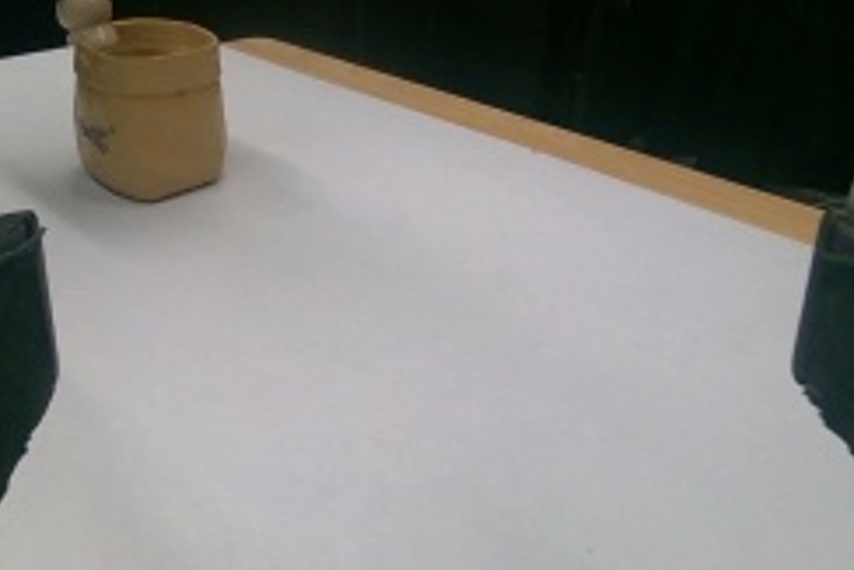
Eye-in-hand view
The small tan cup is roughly seven centimetres across.
